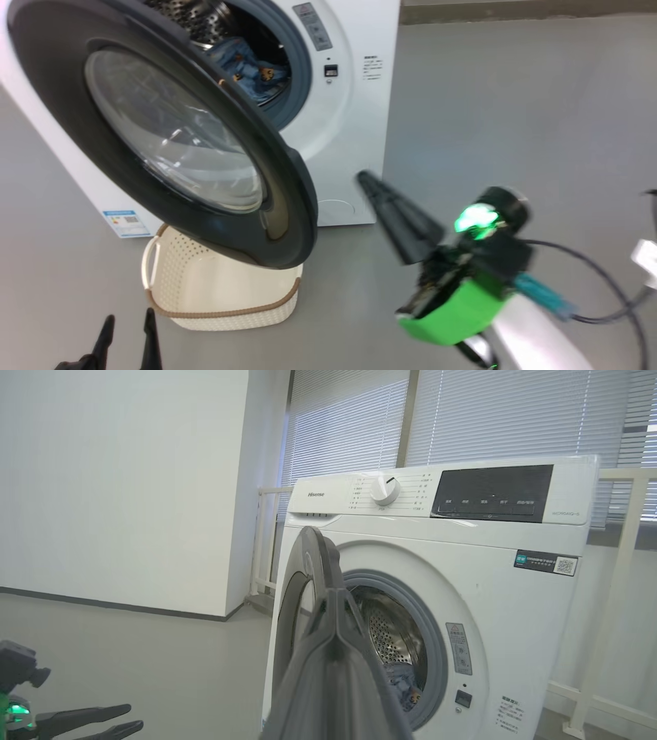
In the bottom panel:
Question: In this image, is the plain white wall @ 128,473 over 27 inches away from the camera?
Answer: yes

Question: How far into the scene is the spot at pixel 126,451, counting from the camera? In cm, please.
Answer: 136.0 centimeters

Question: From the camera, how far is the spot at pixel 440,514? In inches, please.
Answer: 15.2 inches

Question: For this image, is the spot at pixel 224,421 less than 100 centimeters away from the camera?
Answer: no

